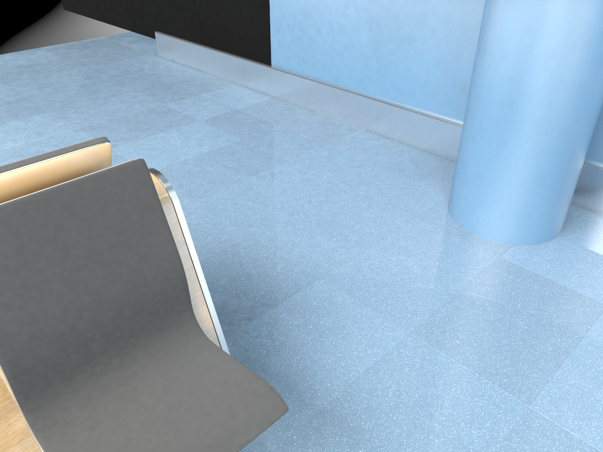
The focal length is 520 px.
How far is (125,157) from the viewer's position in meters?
3.44

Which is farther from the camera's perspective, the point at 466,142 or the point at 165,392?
the point at 466,142

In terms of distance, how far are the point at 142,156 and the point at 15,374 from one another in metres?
2.43

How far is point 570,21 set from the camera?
79.9 inches

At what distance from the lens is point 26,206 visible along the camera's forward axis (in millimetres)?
1191

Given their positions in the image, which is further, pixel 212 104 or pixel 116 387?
pixel 212 104

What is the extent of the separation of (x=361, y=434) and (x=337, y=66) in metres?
2.84

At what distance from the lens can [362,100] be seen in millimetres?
3759

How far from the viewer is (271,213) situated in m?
2.84

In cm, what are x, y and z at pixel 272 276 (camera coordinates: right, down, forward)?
(-13, 23, 238)

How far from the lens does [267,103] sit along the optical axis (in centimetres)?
430

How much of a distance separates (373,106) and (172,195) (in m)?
2.50

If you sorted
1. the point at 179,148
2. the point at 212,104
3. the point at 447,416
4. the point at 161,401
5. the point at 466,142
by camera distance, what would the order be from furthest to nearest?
the point at 212,104, the point at 179,148, the point at 466,142, the point at 447,416, the point at 161,401

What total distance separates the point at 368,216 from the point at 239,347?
1.14 m

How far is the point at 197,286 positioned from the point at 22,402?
539mm

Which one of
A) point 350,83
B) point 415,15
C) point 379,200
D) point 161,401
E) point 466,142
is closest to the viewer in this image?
point 161,401

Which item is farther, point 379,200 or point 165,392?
point 379,200

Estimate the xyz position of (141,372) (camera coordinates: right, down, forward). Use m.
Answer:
(-0.43, 0.39, 1.41)

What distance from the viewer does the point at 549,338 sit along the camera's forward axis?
2.06 m

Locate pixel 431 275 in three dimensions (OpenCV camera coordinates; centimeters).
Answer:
(60, 23, 240)

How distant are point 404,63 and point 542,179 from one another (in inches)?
55.2

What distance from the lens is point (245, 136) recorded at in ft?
12.2

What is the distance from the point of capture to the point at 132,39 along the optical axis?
6.13 meters
